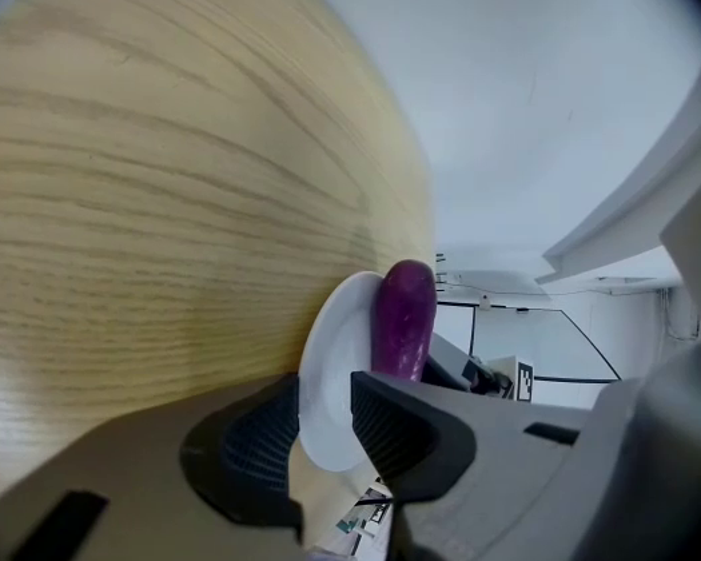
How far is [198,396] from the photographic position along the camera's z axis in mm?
69

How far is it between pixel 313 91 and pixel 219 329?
0.559 ft

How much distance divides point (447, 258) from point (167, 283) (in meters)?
1.77

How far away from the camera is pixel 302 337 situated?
12.8cm

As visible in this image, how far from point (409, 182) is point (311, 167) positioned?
239 millimetres

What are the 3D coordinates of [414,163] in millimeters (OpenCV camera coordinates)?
(124, -218, 344)

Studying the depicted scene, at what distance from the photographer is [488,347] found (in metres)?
1.86

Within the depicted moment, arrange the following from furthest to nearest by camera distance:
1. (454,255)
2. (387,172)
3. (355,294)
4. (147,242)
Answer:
(454,255) > (387,172) > (355,294) > (147,242)

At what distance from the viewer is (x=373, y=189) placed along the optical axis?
0.645ft

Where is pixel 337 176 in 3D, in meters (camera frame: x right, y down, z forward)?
(-0.009, -0.080, 0.144)

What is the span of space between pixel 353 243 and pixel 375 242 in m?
0.04

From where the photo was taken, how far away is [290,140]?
103 millimetres

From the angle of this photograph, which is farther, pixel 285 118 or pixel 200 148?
pixel 285 118

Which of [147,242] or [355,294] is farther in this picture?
[355,294]

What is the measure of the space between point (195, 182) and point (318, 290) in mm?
95

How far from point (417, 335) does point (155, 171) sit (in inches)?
7.70

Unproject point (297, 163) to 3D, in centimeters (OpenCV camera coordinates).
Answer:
(-3.1, -7.2, 10.9)

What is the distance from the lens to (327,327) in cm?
12.7

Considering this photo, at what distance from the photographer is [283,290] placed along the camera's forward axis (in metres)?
0.11

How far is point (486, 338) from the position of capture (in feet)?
6.14

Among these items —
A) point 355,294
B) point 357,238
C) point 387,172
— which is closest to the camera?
point 355,294

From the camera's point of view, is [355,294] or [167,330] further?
[355,294]

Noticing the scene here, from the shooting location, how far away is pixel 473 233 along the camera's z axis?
981 mm
